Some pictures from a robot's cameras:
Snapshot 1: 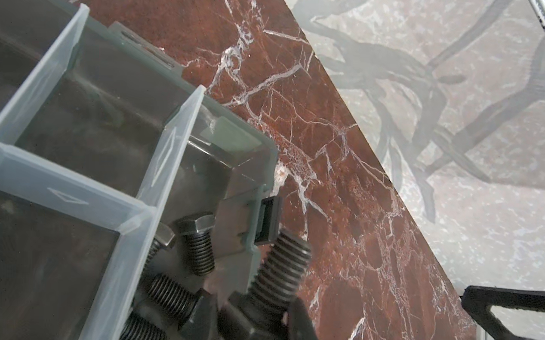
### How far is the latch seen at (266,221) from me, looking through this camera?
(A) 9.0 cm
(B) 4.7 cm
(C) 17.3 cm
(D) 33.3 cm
(C)

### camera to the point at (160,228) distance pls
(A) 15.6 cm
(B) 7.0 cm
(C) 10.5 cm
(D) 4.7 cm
(A)

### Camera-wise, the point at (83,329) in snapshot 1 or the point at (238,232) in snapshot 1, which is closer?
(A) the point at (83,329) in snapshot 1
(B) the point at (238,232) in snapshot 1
(A)

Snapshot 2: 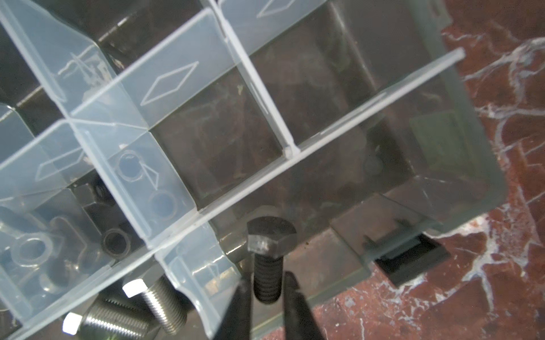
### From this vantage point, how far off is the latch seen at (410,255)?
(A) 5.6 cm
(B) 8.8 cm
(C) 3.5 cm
(B)

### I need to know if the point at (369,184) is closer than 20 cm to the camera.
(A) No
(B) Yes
(B)

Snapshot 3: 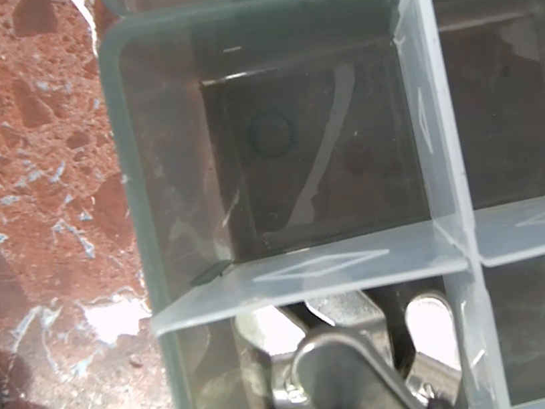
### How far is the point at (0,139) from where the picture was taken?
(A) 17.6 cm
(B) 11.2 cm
(A)

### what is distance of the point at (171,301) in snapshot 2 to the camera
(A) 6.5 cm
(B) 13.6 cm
(B)

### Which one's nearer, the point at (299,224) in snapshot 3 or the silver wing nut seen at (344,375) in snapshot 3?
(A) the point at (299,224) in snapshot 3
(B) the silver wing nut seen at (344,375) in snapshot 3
(B)

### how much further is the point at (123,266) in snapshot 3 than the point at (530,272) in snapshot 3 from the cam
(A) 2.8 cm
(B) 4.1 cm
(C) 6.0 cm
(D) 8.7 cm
(A)

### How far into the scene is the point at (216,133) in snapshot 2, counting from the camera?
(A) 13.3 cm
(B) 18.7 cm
(A)

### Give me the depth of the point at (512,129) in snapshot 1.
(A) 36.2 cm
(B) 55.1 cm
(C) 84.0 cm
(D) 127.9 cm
(A)

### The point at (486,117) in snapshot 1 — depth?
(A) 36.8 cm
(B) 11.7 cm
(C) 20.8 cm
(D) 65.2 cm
(A)

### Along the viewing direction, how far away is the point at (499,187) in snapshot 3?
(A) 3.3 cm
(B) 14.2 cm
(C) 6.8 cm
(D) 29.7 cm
(B)

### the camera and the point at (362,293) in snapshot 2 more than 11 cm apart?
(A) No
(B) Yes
(B)

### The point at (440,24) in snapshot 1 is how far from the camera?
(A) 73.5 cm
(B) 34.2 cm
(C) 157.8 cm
(B)

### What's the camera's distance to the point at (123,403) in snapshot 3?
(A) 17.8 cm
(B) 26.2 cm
(A)

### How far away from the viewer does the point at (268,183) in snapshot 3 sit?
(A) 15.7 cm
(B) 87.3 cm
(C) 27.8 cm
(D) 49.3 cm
(A)

